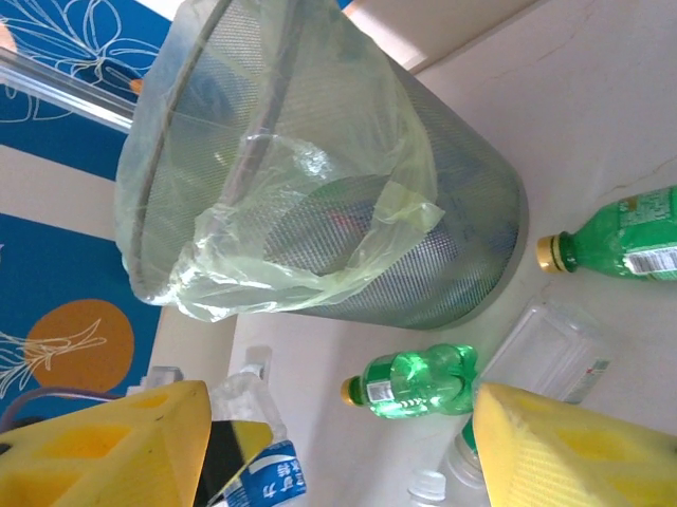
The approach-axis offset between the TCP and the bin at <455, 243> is 22.4 cm.
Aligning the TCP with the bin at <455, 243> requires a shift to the right.
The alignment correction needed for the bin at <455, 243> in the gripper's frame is 8.9 cm to the right and 6.6 cm down.
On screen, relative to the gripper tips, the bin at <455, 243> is higher.
